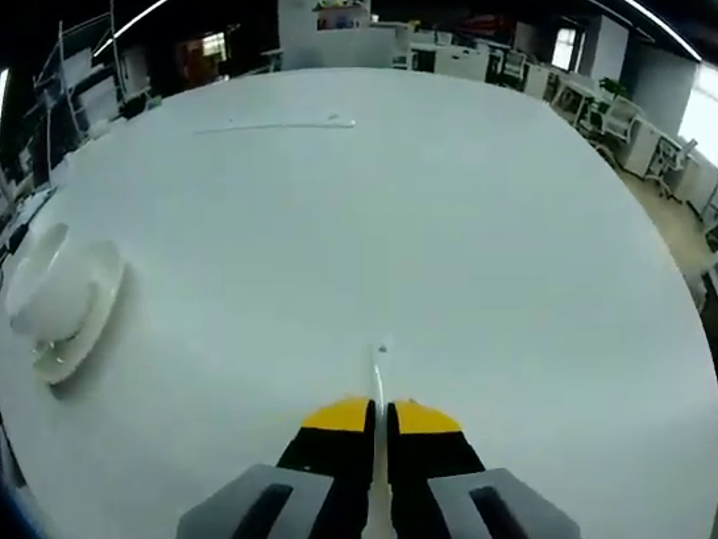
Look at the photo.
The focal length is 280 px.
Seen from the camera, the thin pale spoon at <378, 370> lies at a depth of 14 centimeters.
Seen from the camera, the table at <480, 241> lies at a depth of 20 centimeters.
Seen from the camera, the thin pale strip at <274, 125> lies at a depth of 38 centimeters.
